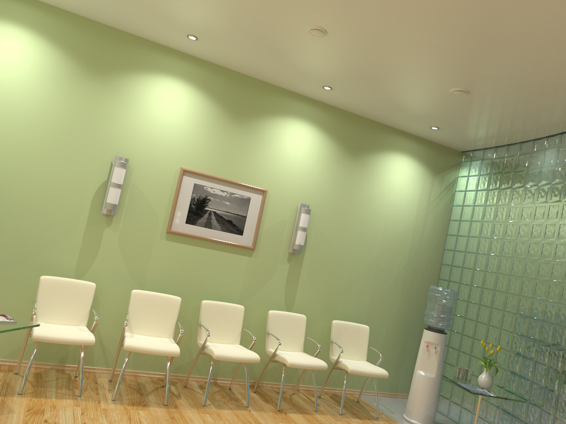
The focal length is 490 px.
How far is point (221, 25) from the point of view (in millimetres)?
4248

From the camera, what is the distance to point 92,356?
480 cm

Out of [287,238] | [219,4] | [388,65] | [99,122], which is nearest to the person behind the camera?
[219,4]

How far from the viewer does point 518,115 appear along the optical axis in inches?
192

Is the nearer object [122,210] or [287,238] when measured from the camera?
[122,210]

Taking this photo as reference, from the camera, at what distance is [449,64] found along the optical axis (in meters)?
4.08

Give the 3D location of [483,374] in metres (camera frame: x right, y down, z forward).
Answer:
(2.02, 1.64, 4.94)

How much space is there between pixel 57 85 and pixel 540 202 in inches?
198

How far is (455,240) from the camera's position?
252 inches

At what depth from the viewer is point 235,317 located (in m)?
5.20

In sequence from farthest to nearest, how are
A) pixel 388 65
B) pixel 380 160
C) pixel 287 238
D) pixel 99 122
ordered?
pixel 380 160
pixel 287 238
pixel 99 122
pixel 388 65

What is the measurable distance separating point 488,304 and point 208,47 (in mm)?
4182

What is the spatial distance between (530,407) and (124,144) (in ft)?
15.5

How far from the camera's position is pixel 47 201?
4611 mm

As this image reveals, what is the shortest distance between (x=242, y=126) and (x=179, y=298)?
6.44 ft

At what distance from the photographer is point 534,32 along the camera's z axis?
131 inches

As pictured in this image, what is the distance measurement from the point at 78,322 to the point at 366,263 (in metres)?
3.33

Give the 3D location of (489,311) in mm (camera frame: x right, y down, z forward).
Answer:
(2360, 1131, 5589)

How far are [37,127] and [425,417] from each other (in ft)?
16.2

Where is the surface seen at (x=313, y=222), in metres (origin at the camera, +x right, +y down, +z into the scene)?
(0.36, 0.12, 5.76)

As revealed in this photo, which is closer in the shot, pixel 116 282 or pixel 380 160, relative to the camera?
pixel 116 282

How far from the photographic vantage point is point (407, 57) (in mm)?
4110

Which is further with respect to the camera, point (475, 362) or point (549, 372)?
point (475, 362)
